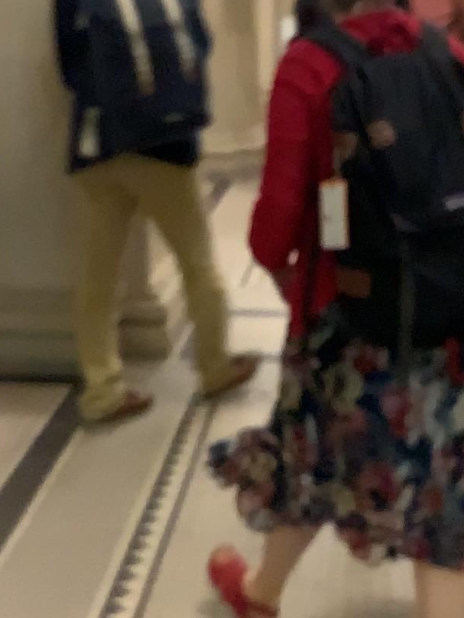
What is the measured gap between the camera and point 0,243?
4.49 meters

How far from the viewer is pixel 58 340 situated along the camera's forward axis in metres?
4.46

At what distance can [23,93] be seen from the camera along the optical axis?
4.37 metres

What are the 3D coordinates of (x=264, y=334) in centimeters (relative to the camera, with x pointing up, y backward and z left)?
(-9, -449, -12)

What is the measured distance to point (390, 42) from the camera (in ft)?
7.00

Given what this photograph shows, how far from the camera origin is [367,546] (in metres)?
2.27

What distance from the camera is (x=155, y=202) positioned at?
3856mm

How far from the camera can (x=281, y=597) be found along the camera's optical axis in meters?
2.86

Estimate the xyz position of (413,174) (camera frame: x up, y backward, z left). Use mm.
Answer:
(216, -2011, -292)

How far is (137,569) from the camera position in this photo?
3.06 metres

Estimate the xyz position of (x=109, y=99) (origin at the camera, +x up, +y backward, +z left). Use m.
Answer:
(0.61, -3.66, 0.36)

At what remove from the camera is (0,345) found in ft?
14.9
